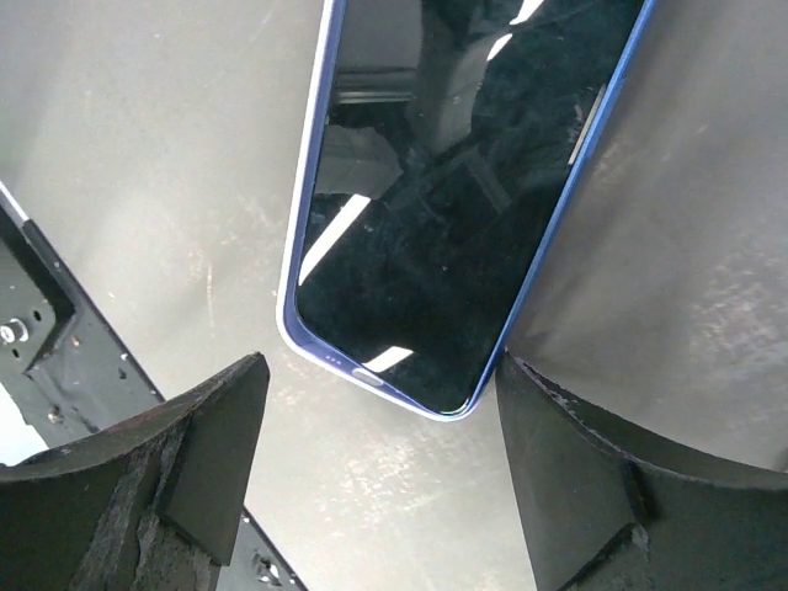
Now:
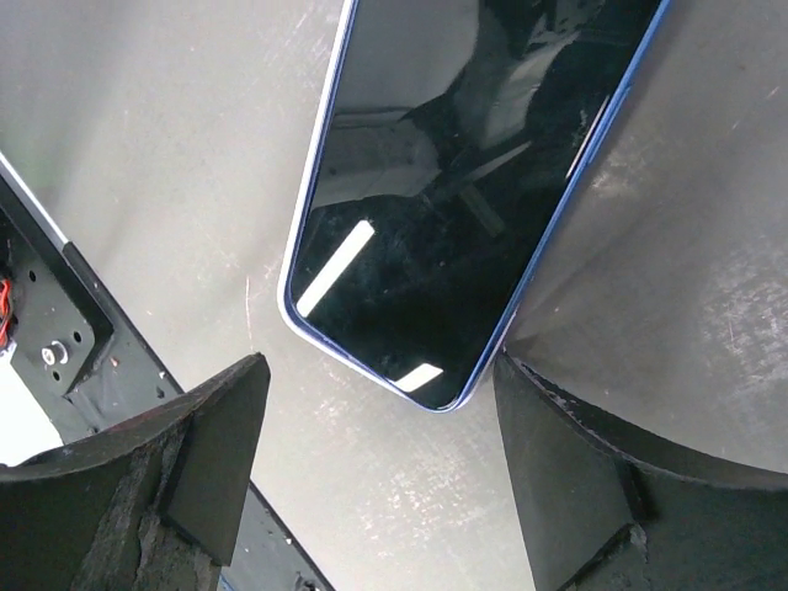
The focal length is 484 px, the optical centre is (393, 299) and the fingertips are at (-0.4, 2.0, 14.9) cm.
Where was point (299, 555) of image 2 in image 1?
[256, 534]
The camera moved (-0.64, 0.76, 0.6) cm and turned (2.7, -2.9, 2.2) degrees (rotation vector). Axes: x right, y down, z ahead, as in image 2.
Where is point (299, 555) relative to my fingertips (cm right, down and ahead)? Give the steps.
Match in image 1: (256, 534)
Lens distortion: small, but the point shifts too little to triangulate reliably
Depth by eye ≈ 22.6 cm
Right of the camera = (x - centre x) × depth / focal length = (299 - 393) × 22.6 / 484 = -4.4 cm
Down from the camera = (y - centre y) × depth / focal length = (555 - 299) × 22.6 / 484 = 12.0 cm
From the fingertips = (right, down, depth) - fingertips = (-4.4, 12.0, 22.6) - (-0.4, 2.0, 14.9) = (-4.0, 10.0, 7.7) cm
If I closed now, would that point be between the fingertips? no
